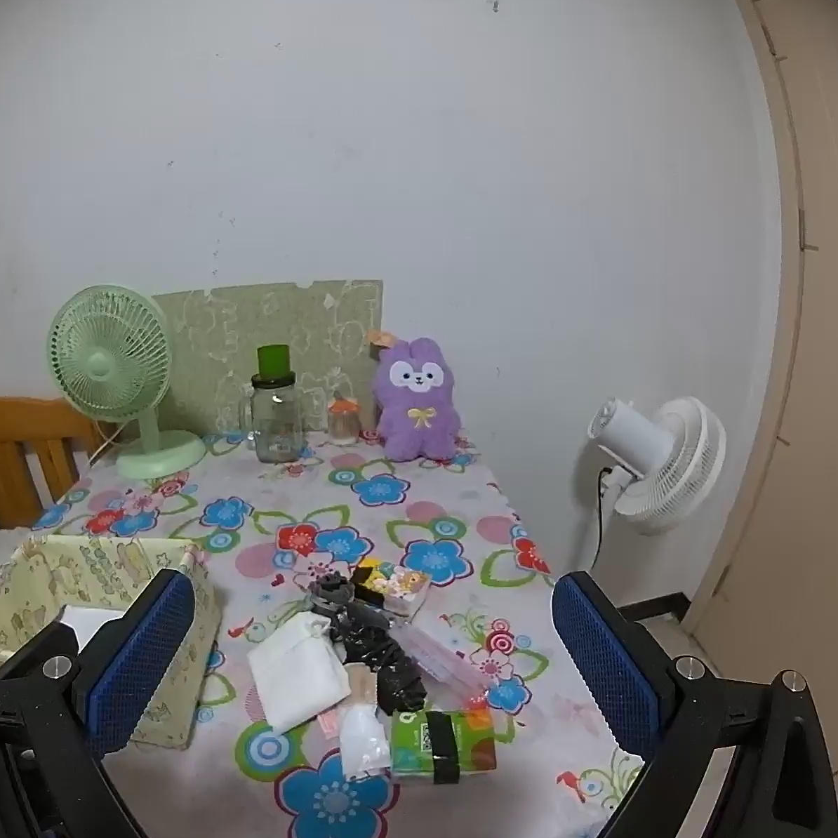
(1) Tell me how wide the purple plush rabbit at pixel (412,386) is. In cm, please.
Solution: 12.4 cm
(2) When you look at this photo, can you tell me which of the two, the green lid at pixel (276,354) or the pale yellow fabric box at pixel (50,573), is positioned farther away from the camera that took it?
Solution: the green lid
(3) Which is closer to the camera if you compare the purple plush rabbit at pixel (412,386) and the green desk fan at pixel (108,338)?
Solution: the green desk fan
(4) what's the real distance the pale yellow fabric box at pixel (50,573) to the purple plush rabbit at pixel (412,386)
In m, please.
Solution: 0.583 m
